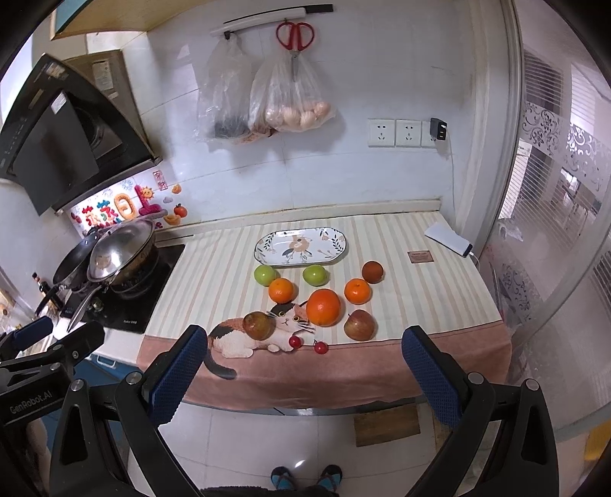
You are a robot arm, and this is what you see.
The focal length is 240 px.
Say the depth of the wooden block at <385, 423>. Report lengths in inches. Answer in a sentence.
Its depth is about 30.4 inches.
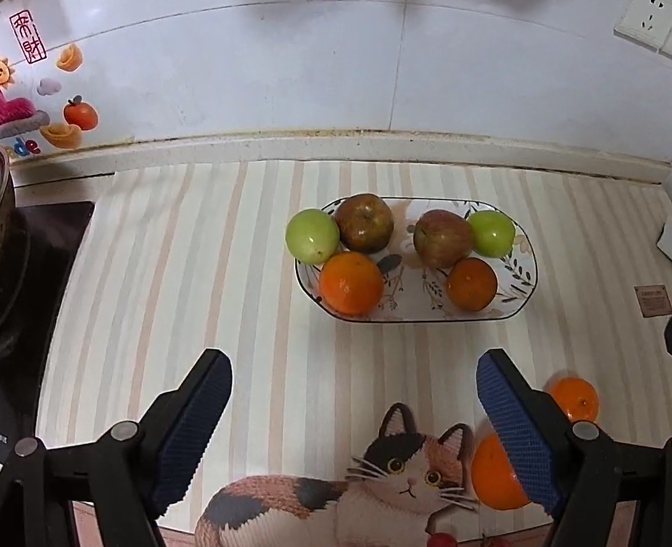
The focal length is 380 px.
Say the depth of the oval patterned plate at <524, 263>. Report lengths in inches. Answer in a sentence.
Its depth is about 16.2 inches.
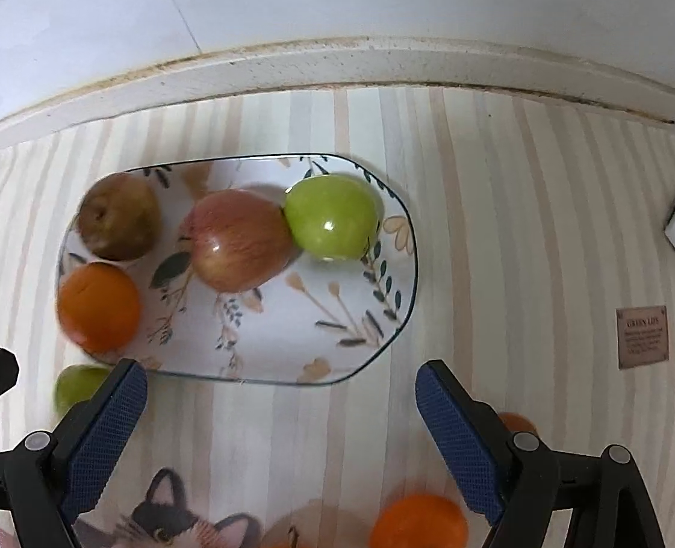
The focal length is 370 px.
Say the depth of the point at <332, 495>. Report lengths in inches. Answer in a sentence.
Its depth is about 8.9 inches.
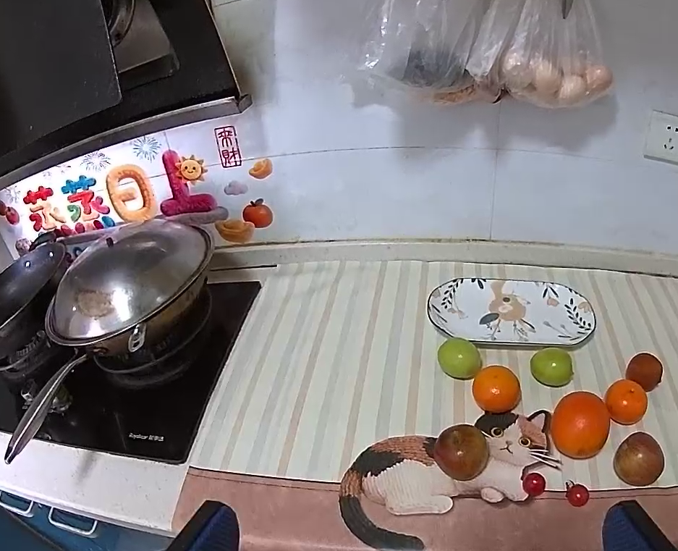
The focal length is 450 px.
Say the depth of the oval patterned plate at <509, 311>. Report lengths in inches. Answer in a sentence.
Its depth is about 27.5 inches.
